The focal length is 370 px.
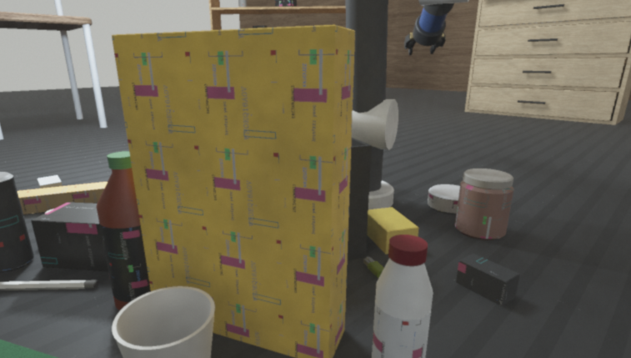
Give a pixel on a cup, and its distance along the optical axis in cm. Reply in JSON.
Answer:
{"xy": [164, 327], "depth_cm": 34.1}

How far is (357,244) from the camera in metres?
0.546

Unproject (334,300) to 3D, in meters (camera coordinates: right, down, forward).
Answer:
(0.018, 0.114, 0.348)

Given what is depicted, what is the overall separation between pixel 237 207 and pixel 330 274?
103 mm

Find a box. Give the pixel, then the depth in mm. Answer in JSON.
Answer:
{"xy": [59, 197], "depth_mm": 714}

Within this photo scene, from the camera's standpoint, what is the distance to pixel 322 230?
12.35 inches

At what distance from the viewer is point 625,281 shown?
50.5 centimetres

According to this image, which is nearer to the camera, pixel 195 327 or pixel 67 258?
pixel 195 327

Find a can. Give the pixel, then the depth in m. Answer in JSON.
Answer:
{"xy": [443, 198], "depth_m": 0.712}

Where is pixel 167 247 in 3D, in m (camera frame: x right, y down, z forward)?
(-0.155, 0.072, 0.383)

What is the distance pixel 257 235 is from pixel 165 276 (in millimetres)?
136

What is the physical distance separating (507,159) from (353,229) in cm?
78.1

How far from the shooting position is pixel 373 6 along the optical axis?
2.003 ft

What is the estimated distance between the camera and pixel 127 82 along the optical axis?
34.0cm

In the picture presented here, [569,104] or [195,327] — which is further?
[569,104]

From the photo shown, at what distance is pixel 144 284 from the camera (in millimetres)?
419

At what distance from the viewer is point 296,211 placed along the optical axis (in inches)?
12.48

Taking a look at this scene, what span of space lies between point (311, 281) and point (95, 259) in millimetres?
349

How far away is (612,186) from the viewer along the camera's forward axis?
0.883 m

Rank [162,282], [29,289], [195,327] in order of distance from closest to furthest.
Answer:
[195,327] → [162,282] → [29,289]
